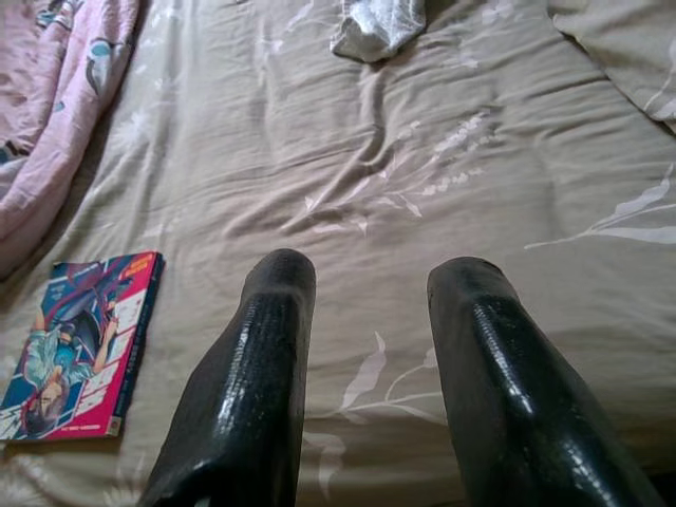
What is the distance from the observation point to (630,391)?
313 millimetres

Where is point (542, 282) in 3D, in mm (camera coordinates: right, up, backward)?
(176, -27, -364)

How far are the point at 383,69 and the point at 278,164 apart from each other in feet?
0.65

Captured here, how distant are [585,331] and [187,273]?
1.334 feet

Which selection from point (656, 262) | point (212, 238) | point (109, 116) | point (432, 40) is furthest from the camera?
point (109, 116)

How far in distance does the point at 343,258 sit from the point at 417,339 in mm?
118

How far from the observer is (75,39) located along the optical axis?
2.577 feet

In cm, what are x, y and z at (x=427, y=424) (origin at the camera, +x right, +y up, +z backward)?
(7.1, -14.1, -34.1)

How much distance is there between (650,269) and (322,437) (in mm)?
308

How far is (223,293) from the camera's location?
459 millimetres

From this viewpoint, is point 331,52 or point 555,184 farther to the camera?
point 331,52

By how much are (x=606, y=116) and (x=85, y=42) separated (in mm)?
842

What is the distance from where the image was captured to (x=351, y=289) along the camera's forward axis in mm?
417

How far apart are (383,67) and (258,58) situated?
21.6 cm

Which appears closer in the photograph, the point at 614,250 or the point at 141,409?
the point at 614,250

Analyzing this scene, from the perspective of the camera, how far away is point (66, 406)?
429 millimetres

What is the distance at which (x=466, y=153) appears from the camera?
46.3 centimetres

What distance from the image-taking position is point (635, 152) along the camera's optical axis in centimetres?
39.8

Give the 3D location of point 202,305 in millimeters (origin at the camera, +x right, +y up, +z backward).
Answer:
(-151, -59, -458)

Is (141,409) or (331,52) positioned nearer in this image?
(141,409)

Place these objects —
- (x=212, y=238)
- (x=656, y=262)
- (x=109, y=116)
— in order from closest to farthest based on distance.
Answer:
(x=656, y=262)
(x=212, y=238)
(x=109, y=116)

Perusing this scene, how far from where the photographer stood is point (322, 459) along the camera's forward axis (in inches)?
13.98

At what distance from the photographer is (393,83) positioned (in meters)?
0.55
